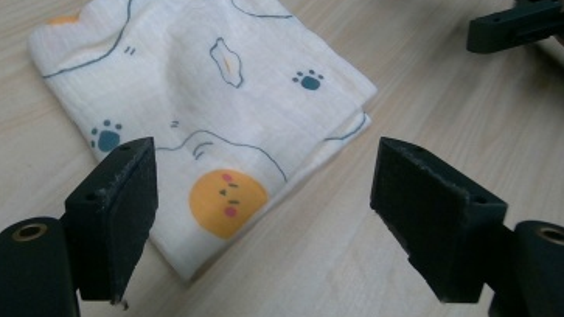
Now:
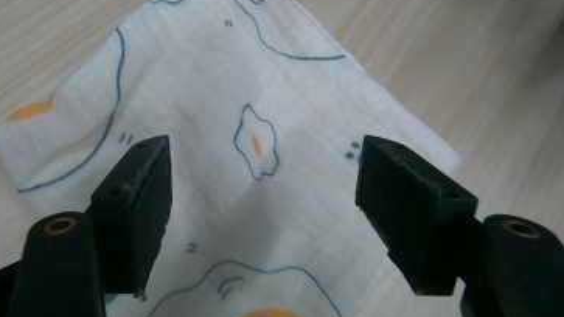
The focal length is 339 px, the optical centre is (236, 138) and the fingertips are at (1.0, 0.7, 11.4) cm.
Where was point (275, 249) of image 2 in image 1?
[238, 131]
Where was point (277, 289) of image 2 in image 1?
[238, 156]
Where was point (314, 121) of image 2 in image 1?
[270, 56]
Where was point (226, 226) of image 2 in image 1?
[201, 106]
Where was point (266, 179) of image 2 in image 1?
[233, 88]
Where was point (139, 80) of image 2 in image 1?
[143, 11]
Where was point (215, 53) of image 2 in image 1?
[199, 3]
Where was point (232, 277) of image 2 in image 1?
[204, 142]
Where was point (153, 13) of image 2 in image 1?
out of view
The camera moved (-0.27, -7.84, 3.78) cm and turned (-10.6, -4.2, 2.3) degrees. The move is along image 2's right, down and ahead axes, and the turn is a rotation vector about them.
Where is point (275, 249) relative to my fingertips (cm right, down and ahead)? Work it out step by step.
Match in image 1: (238, 131)
Lens distortion: small
Corrected for the turn = (238, 131) rotated by (10.6, 4.2, -2.3) degrees = (262, 67)
Disparity in y = 67 − 249 = -182 px
Pixels from centre = 67 − 138 = -71 px
Depth = (focal length × move down − pixels from centre × move ahead) / disparity = (339 × (-7.84) − (-71) × 3.78) / (-182) = (-2657.76 − (-268.38)) / (-182) = -2389.38 / (-182) = 13.1 cm
Right of the camera = (x − centre x) × depth / focal length = (275 − 236) × 13.1 / 339 = 1.5 cm
Down from the camera = (y − centre y) × depth / focal length = (249 − 138) × 13.1 / 339 = 4.3 cm
From the fingertips = (right, down, depth) − fingertips = (1.5, 4.3, 13.1) − (1.0, 0.7, 11.4) = (0.5, 3.6, 1.7) cm
Between the fingers? no
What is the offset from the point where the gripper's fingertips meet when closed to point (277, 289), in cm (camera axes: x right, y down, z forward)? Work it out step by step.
Match in image 1: (238, 156)
Lens distortion: small
Corrected for the turn = (238, 156) rotated by (10.6, 4.2, -2.3) degrees = (263, 92)
Disparity in y = 92 − 289 = -197 px
Pixels from centre = 92 − 138 = -46 px
Depth = (focal length × move down − pixels from centre × move ahead) / disparity = (339 × (-7.84) − (-46) × 3.78) / (-197) = (-2657.76 − (-173.88)) / (-197) = -2483.88 / (-197) = 12.6 cm
Right of the camera = (x − centre x) × depth / focal length = (277 − 236) × 12.6 / 339 = 1.5 cm
Down from the camera = (y − centre y) × depth / focal length = (289 − 138) × 12.6 / 339 = 5.6 cm
From the fingertips = (right, down, depth) − fingertips = (1.5, 5.6, 12.6) − (1.0, 0.7, 11.4) = (0.5, 4.9, 1.2) cm
Between the fingers? no
